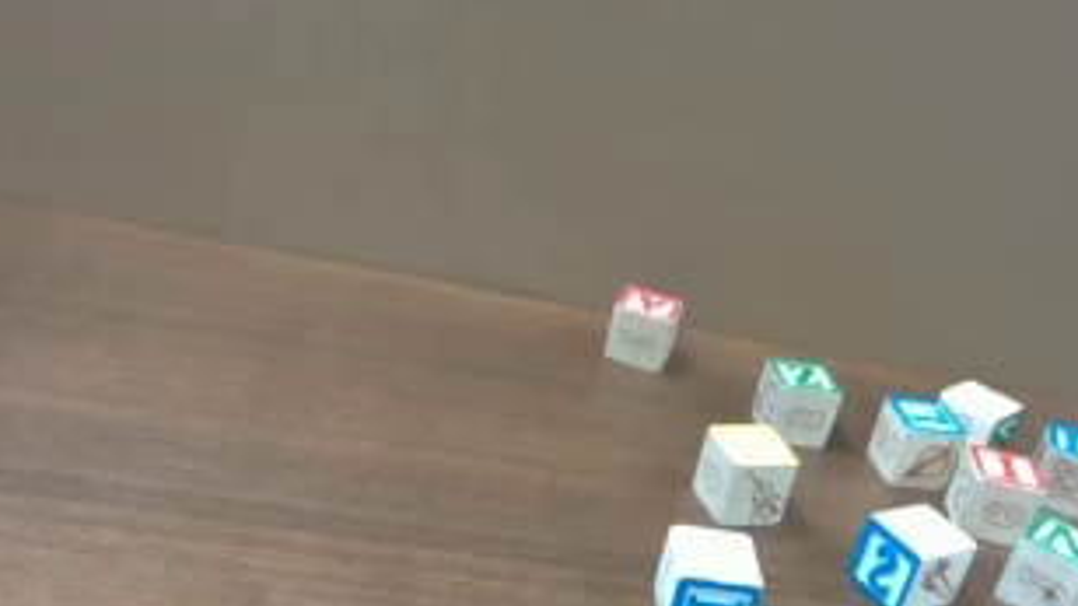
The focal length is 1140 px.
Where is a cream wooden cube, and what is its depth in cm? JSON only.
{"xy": [747, 464], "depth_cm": 45.2}
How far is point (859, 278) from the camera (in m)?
0.621
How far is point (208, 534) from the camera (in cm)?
39.7
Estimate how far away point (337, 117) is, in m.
0.593
